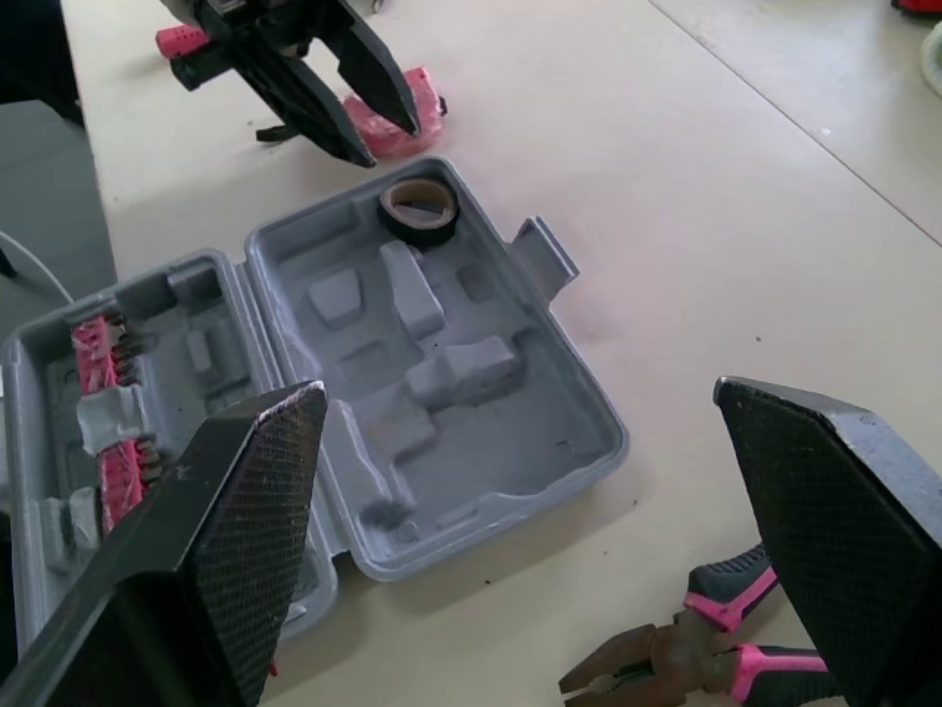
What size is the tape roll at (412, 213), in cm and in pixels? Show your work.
Actual size: about 4.2 cm
Endpoints: (379, 213), (457, 213)
Size in pixels = 457 - 379 = 78 px
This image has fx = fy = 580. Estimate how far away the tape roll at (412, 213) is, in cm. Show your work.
Depth = focal length * actual size / size in pixels = 580 * 4.2 / 78 = 31.2 cm
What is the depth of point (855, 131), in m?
0.324
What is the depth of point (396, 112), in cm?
28.0
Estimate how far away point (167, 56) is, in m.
0.421
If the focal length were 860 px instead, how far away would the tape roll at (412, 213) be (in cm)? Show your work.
Depth = focal length * actual size / size in pixels = 860 * 4.2 / 78 = 46.3 cm
